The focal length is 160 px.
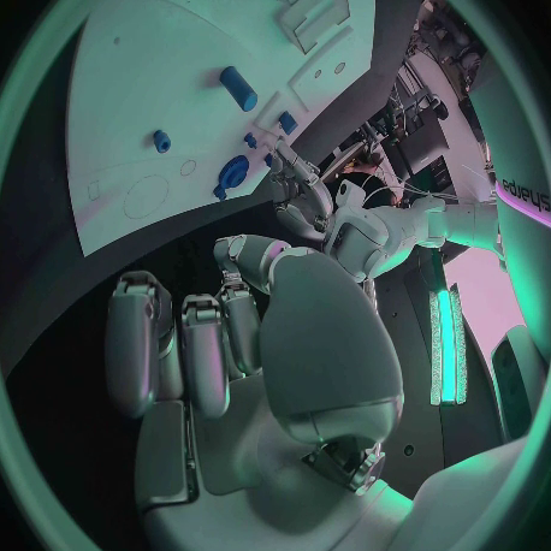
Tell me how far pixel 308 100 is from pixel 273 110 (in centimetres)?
7.6

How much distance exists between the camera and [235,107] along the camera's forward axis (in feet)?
0.472

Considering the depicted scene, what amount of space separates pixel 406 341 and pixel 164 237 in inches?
81.40

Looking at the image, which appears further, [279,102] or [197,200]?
[197,200]

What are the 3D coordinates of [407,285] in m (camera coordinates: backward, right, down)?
(-1.842, 1.849, 0.107)

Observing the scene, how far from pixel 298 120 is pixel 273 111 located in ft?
0.301

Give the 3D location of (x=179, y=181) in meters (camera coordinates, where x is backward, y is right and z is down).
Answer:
(-0.185, -0.130, -0.104)

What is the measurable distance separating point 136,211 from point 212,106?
139mm

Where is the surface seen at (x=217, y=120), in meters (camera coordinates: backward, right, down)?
(-0.143, -0.064, -0.138)

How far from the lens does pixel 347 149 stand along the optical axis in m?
1.343

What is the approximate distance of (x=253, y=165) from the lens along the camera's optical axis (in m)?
0.304

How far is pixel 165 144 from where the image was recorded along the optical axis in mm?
100

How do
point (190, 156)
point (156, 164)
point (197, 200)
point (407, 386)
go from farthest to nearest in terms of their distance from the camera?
point (407, 386), point (197, 200), point (190, 156), point (156, 164)

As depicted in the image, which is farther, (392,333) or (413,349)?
(392,333)

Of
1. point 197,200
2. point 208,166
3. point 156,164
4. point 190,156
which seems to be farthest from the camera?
point 197,200

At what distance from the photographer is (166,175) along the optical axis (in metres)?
0.156

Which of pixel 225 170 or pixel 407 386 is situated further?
pixel 407 386

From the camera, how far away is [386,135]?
0.582m

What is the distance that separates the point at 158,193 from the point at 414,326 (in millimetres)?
2164

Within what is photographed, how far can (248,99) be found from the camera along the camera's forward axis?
9.8cm

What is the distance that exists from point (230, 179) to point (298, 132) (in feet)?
0.576

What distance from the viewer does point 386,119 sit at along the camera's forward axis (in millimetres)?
560

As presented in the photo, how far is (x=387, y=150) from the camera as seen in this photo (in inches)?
39.70
